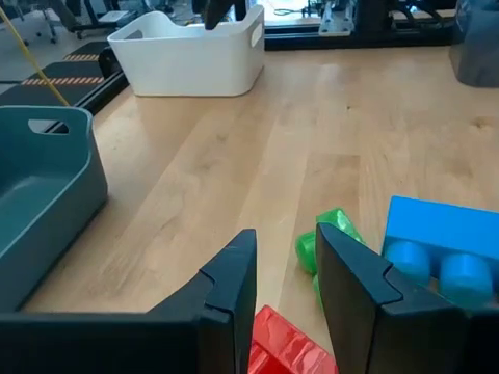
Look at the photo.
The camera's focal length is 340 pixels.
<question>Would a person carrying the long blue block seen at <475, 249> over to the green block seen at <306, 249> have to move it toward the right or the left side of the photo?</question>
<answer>Left.</answer>
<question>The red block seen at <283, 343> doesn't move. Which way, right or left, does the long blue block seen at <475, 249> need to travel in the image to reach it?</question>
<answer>Left.</answer>
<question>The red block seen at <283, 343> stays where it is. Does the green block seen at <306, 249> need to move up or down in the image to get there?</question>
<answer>Down.</answer>
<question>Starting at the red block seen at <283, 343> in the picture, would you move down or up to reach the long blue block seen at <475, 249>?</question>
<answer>Up.</answer>
